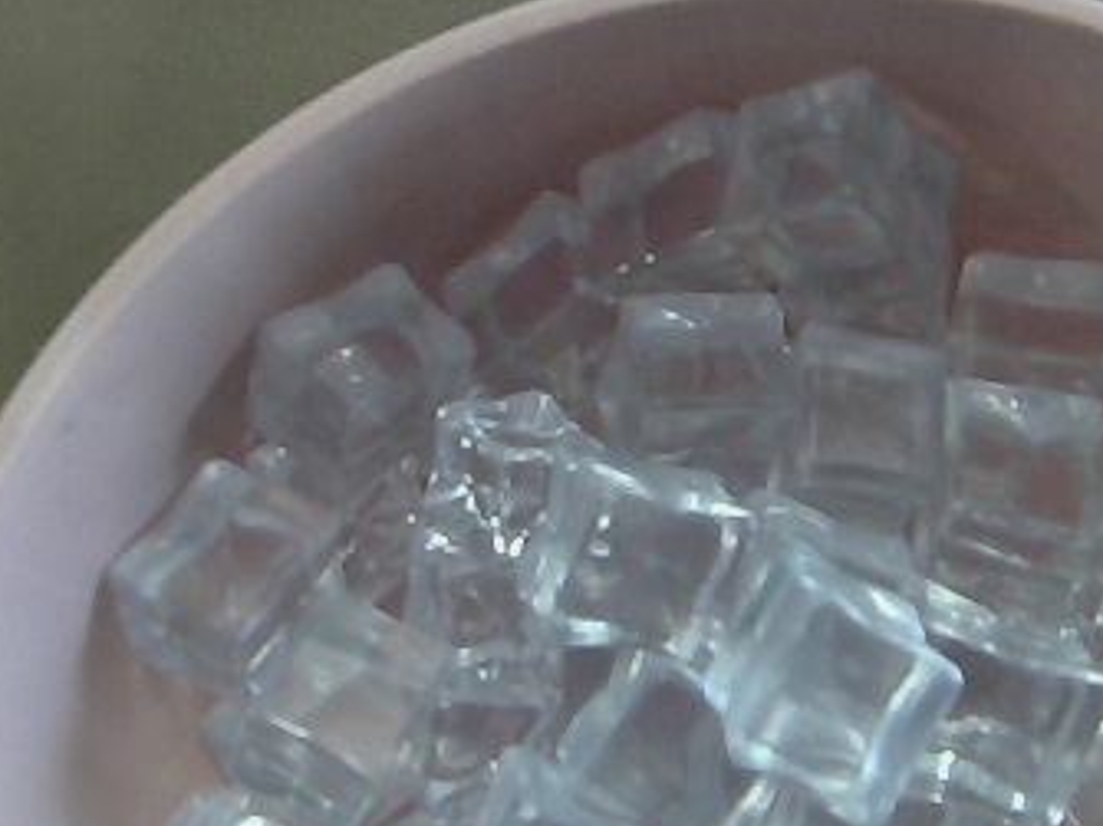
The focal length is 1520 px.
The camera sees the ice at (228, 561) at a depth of 20.8 centimeters.
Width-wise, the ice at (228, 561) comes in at 2.9 centimeters.
